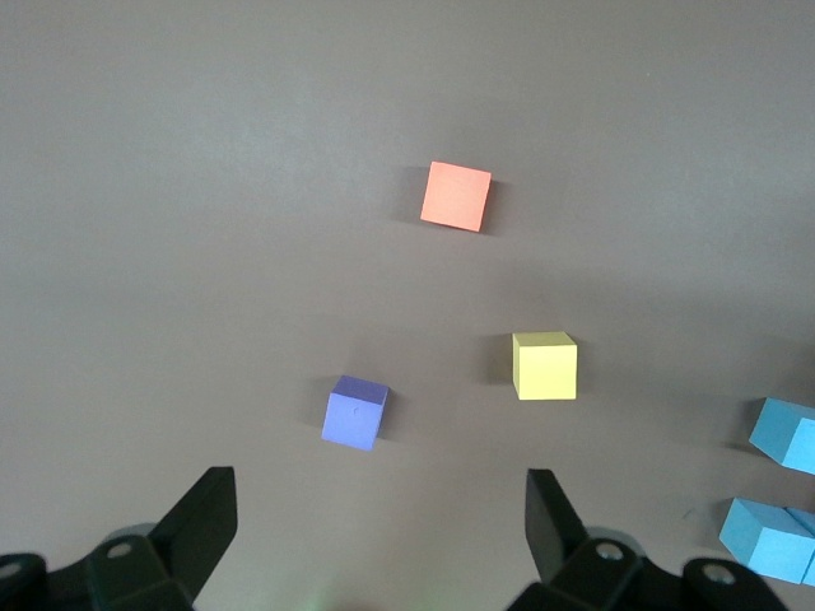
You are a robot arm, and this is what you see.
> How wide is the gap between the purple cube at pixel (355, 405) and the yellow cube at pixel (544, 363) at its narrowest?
roughly 14.6 centimeters
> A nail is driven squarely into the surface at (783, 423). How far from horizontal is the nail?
roughly 0°
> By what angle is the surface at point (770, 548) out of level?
roughly 0°
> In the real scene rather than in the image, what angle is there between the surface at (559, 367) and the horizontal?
roughly 0°
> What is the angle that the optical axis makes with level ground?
roughly 78°
